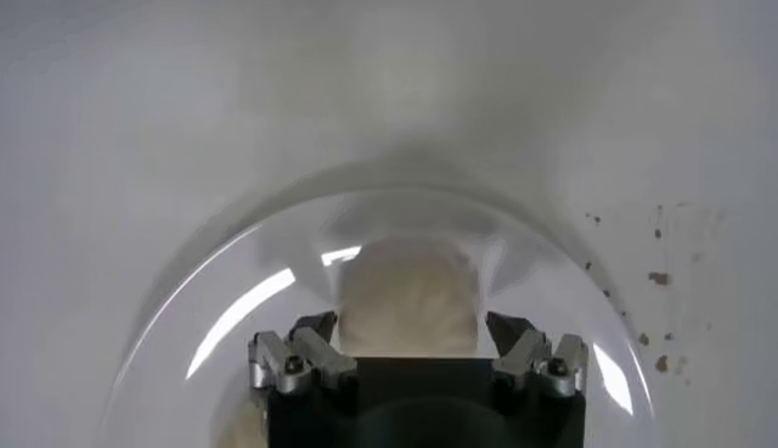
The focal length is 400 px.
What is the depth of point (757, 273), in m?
0.264
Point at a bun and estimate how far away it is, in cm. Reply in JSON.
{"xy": [407, 296], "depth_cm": 24.0}
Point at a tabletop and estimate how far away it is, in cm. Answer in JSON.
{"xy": [657, 280], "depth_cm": 25.8}
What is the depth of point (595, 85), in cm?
26.1
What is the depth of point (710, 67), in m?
0.268
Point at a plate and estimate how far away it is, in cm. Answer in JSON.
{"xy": [244, 319], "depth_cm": 23.2}
